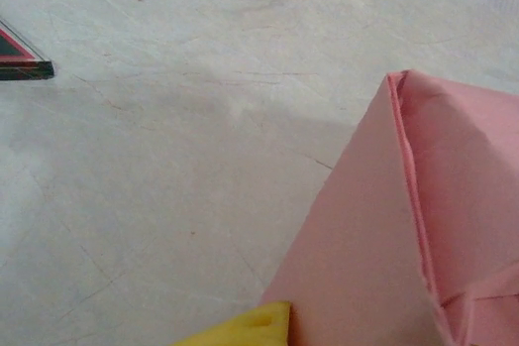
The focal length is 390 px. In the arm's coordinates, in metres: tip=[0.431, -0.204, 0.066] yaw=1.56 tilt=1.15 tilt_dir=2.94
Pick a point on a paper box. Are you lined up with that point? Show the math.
Paper box: at (436, 195)
Spot straight below the gripper: (314, 324)
Offset right in the image ≈ 0.008 m
Offset up in the image ≈ 0.013 m
Image right, in the arm's axes = (cos(yaw), sin(yaw)) = (cos(1.56), sin(1.56)) = (0.011, 1.000)
Image up, in the arm's axes = (-sin(yaw), cos(yaw)) = (-1.000, 0.011)
Move = offset right * image right + offset up * image up = 0.008 * (0.011, 1.000) + 0.013 * (-1.000, 0.011) = (-0.013, 0.008) m
New position = tip + move = (0.431, -0.204) + (-0.013, 0.008) = (0.418, -0.196) m
Distance to move = sqrt((-0.013)^2 + 0.008^2) = 0.015 m
Lined up (within 0.02 m)? 0.015 < 0.02, so yes
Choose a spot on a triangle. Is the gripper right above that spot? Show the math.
Triangle: at (20, 52)
Spot straight below the gripper: (314, 324)
Offset right in the image ≈ -0.105 m
Offset up in the image ≈ 0.097 m
Image right, in the arm's axes = (cos(yaw), sin(yaw)) = (cos(1.56), sin(1.56)) = (0.011, 1.000)
Image up, in the arm's axes = (-sin(yaw), cos(yaw)) = (-1.000, 0.011)
Move = offset right * image right + offset up * image up = -0.105 * (0.011, 1.000) + 0.097 * (-1.000, 0.011) = (-0.098, -0.104) m
New position = tip + move = (0.431, -0.204) + (-0.098, -0.104) = (0.333, -0.308) m
Distance to move = sqrt((-0.098)^2 + (-0.104)^2) = 0.143 m
Lined up (within 0.02 m)? 0.143 >= 0.02, so no
